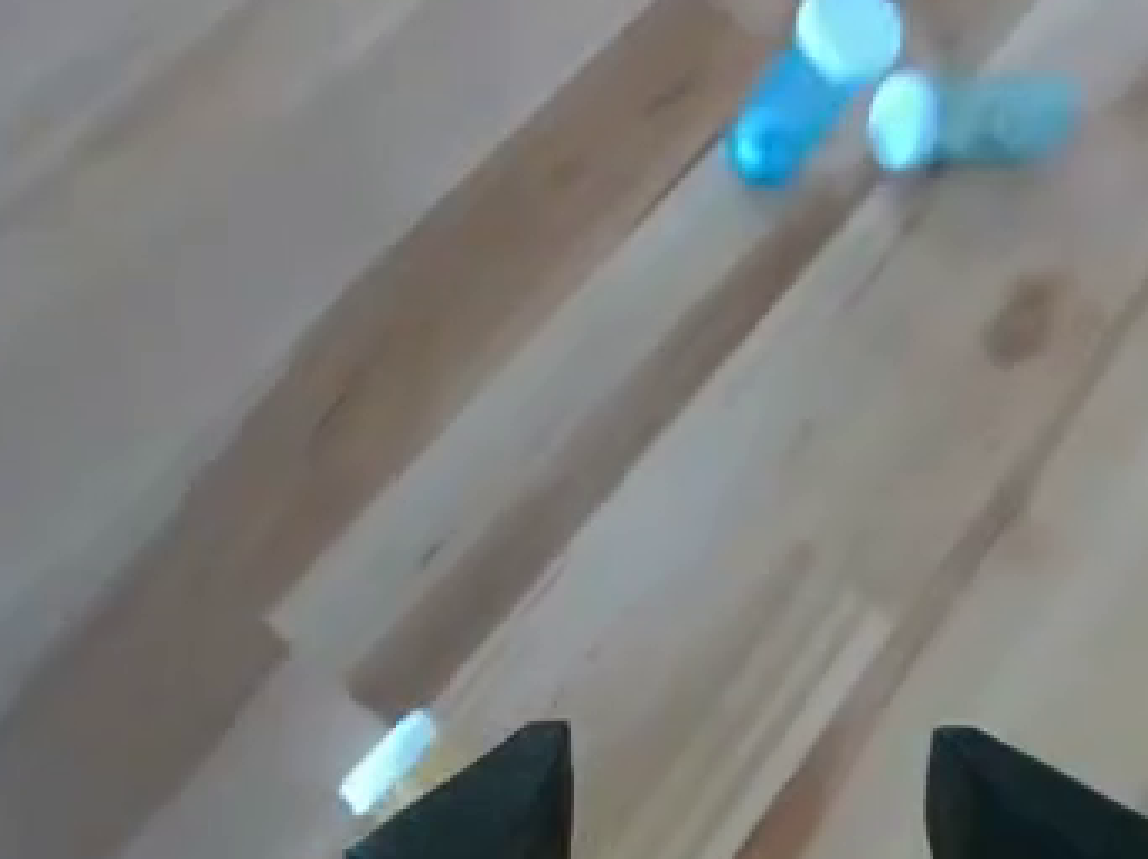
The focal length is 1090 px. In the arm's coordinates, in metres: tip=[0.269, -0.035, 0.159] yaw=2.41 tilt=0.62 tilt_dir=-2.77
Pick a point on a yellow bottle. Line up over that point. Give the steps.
Yellow bottle: pixel (387, 766)
Where the gripper would land: (496, 794)
Offset right in the image ≈ -0.028 m
Offset up in the image ≈ 0.007 m
Image right, in the arm's axes = (cos(yaw), sin(yaw)) = (cos(2.41), sin(2.41)) = (-0.744, 0.668)
Image up, in the arm's axes = (-sin(yaw), cos(yaw)) = (-0.668, -0.744)
Move = offset right × image right + offset up × image up = -0.028 × (-0.744, 0.668) + 0.007 × (-0.668, -0.744) = (0.016, -0.024) m
New position = tip + move = (0.269, -0.035) + (0.016, -0.024) = (0.285, -0.059) m
Length of the move = √(0.016² + (-0.024)²) = 0.029 m
Lined up before the move (within 0.02 m)? 0.029 ≥ 0.02, so no
